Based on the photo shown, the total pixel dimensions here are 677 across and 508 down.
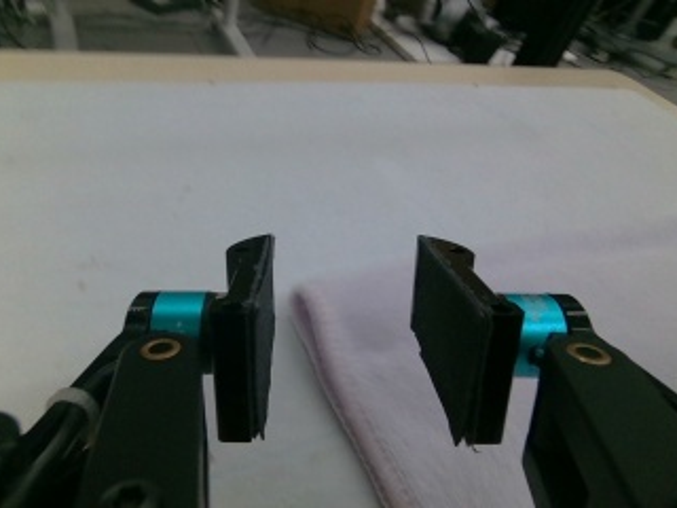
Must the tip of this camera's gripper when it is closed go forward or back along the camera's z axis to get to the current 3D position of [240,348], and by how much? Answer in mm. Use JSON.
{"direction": "back", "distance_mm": 38}

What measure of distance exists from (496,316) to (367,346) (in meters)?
0.087

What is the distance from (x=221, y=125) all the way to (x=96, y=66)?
85 mm

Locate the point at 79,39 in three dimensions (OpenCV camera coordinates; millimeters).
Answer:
(-861, -715, 1440)

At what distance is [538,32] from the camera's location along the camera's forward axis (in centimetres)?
120.5

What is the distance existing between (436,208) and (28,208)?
17.5cm

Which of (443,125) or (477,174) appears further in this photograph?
(443,125)

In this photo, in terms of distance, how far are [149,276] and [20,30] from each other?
5.652 ft

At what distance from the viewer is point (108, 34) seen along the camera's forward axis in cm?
151.9

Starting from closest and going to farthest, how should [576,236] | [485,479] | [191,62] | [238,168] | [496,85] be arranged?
[485,479]
[238,168]
[576,236]
[191,62]
[496,85]

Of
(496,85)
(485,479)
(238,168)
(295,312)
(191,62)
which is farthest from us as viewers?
(496,85)

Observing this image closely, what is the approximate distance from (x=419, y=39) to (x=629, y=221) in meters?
2.129

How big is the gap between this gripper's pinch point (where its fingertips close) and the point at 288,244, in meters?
0.072

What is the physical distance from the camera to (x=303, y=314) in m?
0.160

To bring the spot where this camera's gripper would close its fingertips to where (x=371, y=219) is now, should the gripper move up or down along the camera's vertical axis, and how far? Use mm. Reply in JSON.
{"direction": "up", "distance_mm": 22}

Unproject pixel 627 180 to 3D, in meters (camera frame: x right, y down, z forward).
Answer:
(0.183, -0.047, 0.308)

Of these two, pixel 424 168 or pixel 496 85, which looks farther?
pixel 496 85

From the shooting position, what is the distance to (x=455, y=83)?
13.71 inches

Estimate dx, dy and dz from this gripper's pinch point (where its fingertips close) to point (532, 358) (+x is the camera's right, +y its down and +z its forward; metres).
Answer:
(0.031, 0.011, -0.034)

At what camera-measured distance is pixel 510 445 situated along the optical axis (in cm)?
13.5

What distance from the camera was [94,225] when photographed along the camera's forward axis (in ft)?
0.528

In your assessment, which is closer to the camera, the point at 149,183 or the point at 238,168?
the point at 149,183

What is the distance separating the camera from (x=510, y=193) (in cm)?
25.6

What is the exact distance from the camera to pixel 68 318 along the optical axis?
0.133 m

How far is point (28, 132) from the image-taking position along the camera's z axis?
0.186m

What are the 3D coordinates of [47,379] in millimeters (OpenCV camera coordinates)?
(-80, 35, 119)

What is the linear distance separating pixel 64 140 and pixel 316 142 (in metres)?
0.119
